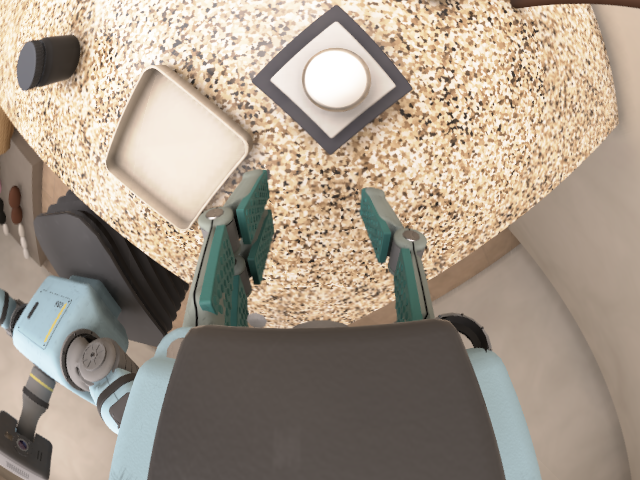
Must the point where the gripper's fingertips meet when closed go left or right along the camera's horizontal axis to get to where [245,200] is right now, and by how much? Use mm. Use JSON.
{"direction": "left", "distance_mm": 30}

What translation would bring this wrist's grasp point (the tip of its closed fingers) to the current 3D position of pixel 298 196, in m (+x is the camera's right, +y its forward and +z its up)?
(-0.023, 0.145, 0.037)

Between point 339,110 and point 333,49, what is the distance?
0.134 ft

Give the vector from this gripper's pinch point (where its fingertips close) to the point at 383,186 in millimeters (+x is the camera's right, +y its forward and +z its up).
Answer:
(75, 137, 48)

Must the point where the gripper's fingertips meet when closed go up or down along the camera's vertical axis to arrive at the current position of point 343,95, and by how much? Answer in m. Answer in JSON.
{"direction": "up", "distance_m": 0.077}

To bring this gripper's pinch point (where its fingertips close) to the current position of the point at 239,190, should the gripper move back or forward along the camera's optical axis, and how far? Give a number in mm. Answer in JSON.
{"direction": "back", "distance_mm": 24}

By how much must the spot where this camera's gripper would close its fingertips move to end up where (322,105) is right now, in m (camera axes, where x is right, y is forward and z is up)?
(0.004, 0.006, 0.072)

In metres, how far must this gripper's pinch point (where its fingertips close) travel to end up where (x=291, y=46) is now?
0.129

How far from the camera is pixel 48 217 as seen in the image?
26.9 centimetres

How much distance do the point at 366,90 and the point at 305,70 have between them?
0.040m

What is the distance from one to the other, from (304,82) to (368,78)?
1.57 inches

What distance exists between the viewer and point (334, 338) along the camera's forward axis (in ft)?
0.073

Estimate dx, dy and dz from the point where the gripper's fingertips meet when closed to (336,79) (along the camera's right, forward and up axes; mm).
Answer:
(12, -5, 86)

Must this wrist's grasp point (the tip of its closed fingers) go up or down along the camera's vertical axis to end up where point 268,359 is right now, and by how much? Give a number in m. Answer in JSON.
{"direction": "down", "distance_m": 0.024}

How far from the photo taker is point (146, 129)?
0.211 metres

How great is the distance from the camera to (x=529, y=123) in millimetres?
203

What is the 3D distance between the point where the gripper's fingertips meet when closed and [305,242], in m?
0.188

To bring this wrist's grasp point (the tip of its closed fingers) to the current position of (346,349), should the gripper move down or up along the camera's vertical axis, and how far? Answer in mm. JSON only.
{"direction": "down", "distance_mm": 23}

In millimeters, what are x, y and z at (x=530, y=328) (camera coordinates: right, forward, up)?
(1409, 1117, -592)

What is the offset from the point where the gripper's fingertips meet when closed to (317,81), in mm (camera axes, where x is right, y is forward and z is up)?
(1, -4, 84)
